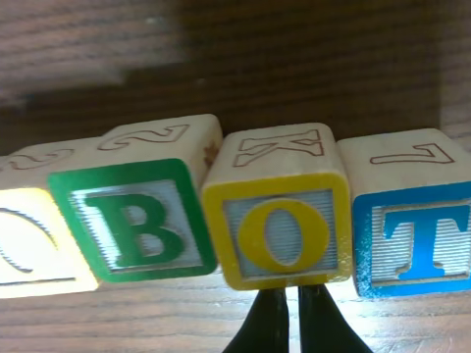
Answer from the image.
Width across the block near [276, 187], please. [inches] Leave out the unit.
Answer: 1.2
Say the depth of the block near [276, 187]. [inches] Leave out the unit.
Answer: 2.5
